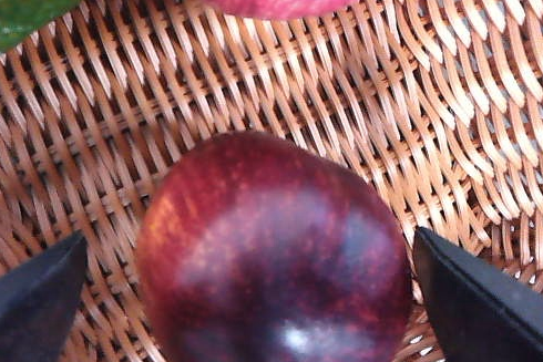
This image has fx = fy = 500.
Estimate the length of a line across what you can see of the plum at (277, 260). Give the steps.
Actual size ≈ 5.9 cm
Opposite edges: (136, 260), (408, 260)
Size in the image = 408 − 136 = 272 px
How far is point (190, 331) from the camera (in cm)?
10.0
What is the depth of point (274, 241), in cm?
9.9
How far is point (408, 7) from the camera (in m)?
0.16
